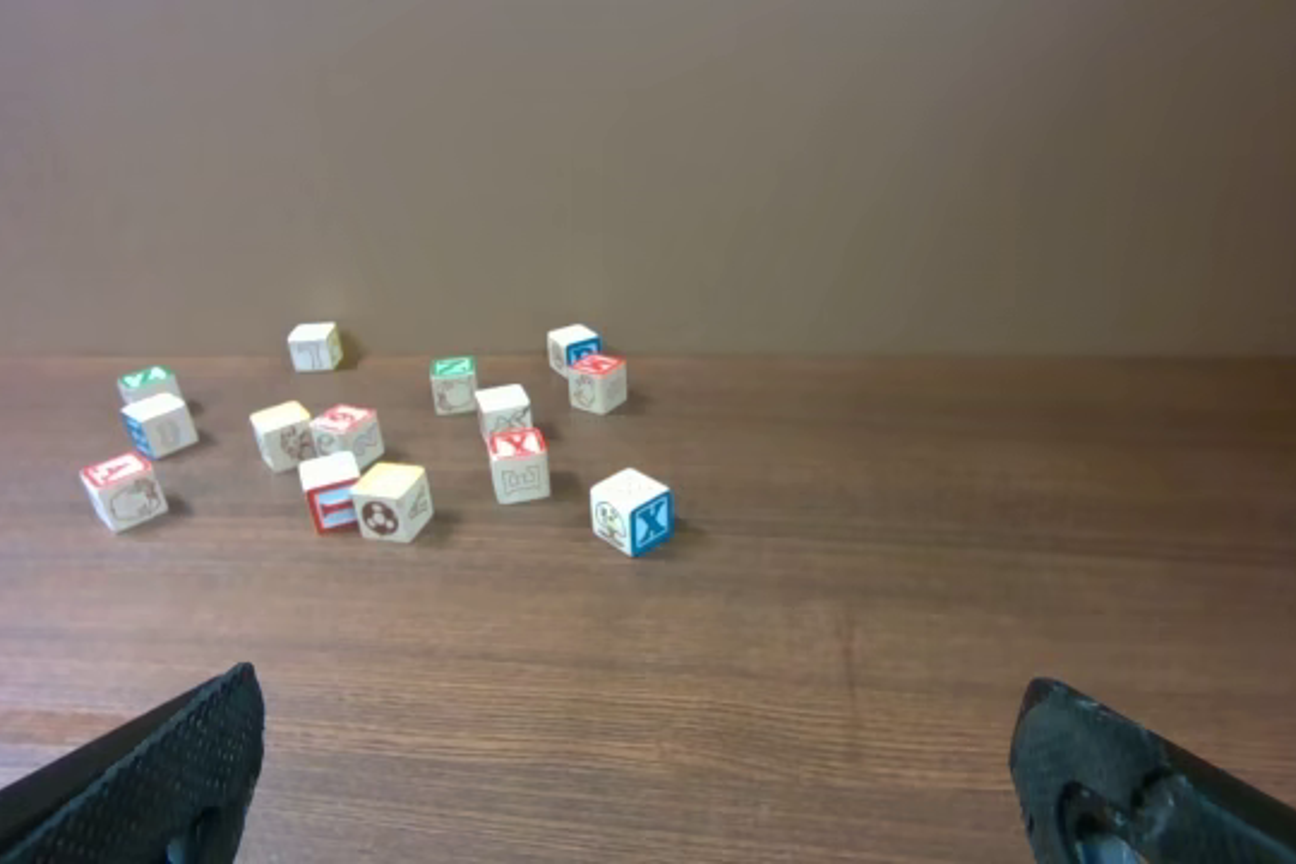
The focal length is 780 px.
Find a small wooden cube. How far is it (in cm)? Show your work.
Pixel: (121, 481)
Edge pixels: (111, 459), (137, 524)
Size in the image = sqrt((137 - 111)^2 + (524 - 459)^2) = 70 px
Physical size: about 4.0 cm
Distance = focal length * physical size / size in the image = 780 * 4.0 / 70 = 44.6 cm
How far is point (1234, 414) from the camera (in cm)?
51.1
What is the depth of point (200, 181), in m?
0.59
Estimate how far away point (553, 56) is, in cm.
53.3
